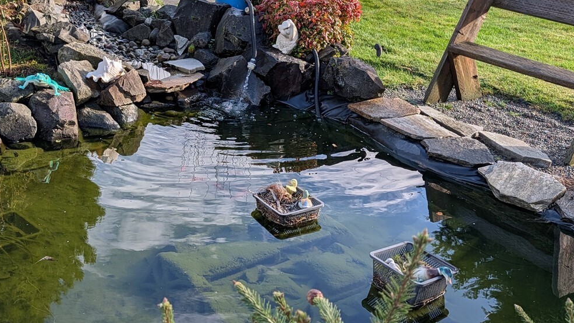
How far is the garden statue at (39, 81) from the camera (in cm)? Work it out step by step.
Endpoints: (15, 79), (69, 89)
Physical size ≈ 35.2 cm
Size in pixels = √((69 - 15)² + (89 - 79)²) = 55 px
Focal length ≈ 640 px
Depth = focal length · physical size / size in pixels = 640 · 35.2 / 55 = 409.6 cm
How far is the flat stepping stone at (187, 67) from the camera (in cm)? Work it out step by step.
Endpoints: (165, 63), (205, 69)
Physical size ≈ 33.9 cm
Size in pixels = √((205 - 165)² + (69 - 63)²) = 40 px
Depth = focal length · physical size / size in pixels = 640 · 33.9 / 40 = 542.4 cm
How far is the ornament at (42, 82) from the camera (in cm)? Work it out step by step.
Endpoints: (15, 79), (69, 90)
Physical size ≈ 35.5 cm
Size in pixels = √((69 - 15)² + (90 - 79)²) = 55 px
Depth = focal length · physical size / size in pixels = 640 · 35.5 / 55 = 413.1 cm
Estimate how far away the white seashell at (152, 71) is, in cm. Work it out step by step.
Endpoints: (140, 64), (170, 76)
Physical size ≈ 22.5 cm
Size in pixels = √((170 - 140)² + (76 - 64)²) = 32 px
Depth = focal length · physical size / size in pixels = 640 · 22.5 / 32 = 450.0 cm
